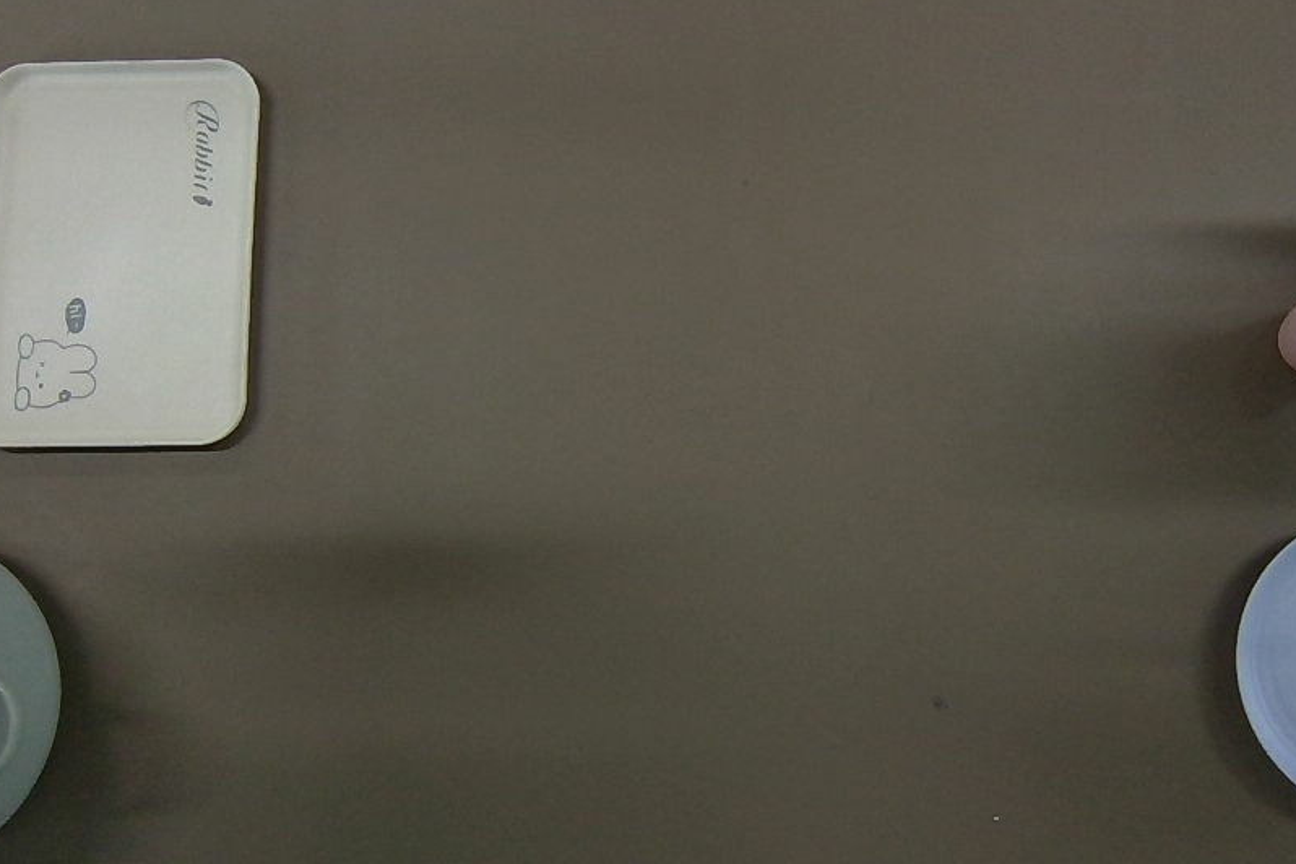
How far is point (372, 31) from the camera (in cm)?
89.3
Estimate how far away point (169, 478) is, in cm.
84.7
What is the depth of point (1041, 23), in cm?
89.3
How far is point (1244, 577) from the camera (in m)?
0.84
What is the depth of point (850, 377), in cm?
86.6
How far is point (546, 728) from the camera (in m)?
0.84
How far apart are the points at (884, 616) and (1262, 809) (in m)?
0.31
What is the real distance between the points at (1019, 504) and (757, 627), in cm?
22.0
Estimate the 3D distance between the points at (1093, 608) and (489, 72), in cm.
63.2
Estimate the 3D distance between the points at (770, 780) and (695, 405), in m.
0.29
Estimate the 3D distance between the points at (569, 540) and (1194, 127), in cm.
59.0
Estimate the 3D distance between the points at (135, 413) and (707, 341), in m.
0.44
